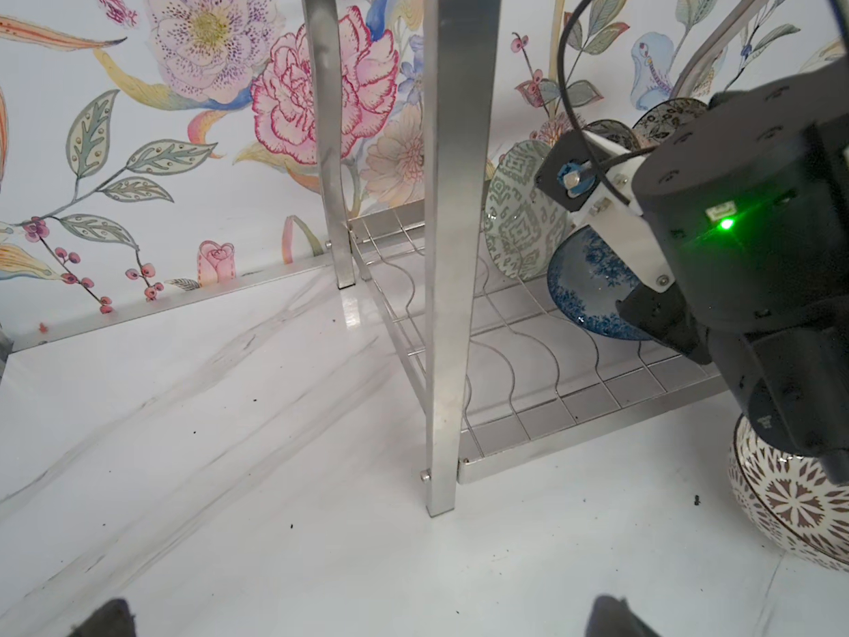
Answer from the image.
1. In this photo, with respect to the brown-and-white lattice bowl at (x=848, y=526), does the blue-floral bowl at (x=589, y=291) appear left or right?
left
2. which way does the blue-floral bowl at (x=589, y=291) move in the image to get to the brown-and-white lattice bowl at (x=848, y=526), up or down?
down
